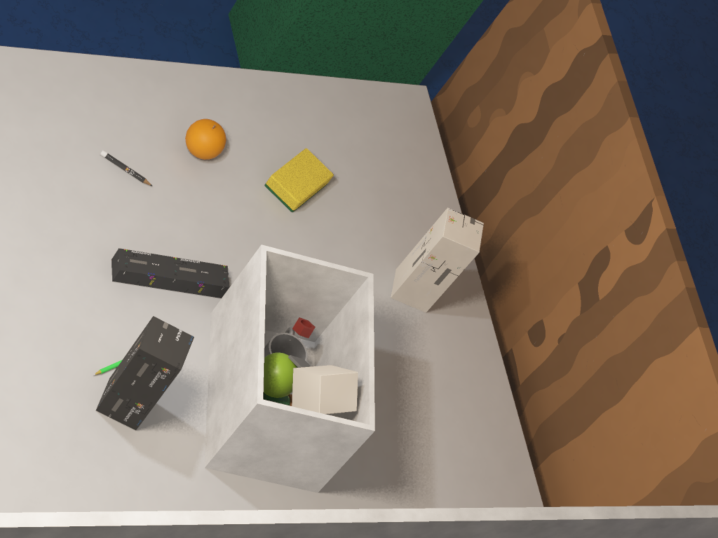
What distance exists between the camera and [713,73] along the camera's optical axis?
5770 millimetres

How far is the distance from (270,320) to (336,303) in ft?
0.406

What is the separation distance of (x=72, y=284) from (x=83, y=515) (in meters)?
0.851

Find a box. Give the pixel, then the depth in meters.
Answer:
(437, 260), 3.802 meters

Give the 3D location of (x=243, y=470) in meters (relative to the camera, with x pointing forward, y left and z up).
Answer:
(3.551, 0.186, -0.326)

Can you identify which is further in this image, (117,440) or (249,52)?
(249,52)

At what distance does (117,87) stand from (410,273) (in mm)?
616

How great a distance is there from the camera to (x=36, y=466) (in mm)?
3412

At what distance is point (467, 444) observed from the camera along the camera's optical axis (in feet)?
12.477

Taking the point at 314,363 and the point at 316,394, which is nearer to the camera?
the point at 316,394

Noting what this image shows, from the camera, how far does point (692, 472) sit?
351.0 centimetres

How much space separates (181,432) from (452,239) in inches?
22.89

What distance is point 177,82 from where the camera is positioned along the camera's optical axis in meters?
3.958

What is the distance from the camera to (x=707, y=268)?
211.26 inches

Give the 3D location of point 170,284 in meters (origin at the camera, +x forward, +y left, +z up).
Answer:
(3.685, 0.317, -0.025)

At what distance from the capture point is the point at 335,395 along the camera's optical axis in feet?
11.381

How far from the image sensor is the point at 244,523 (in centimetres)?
293.4
